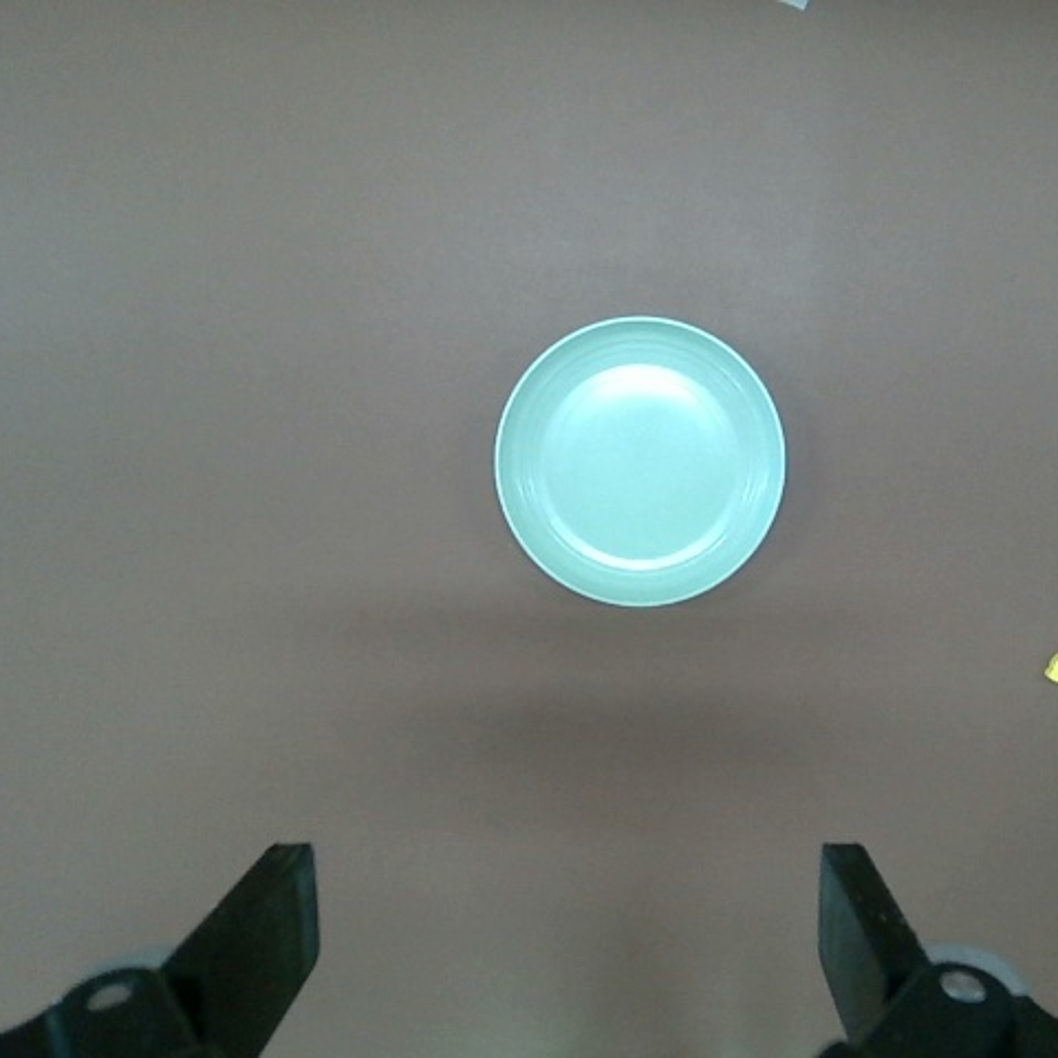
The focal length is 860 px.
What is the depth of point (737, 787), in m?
0.642
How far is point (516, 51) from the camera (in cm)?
56.6
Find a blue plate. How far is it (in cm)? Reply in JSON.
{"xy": [640, 446], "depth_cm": 59.8}
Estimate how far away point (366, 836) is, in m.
0.649
